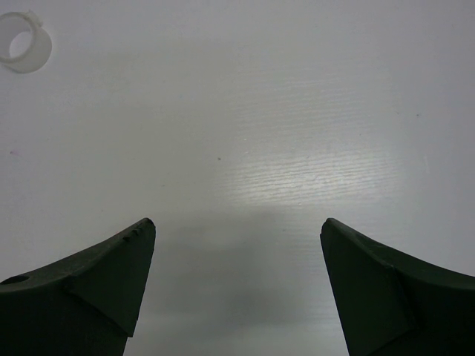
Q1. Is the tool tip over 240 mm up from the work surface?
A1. No.

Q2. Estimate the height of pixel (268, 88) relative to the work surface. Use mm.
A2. 0 mm.

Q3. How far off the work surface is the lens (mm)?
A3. 253 mm.

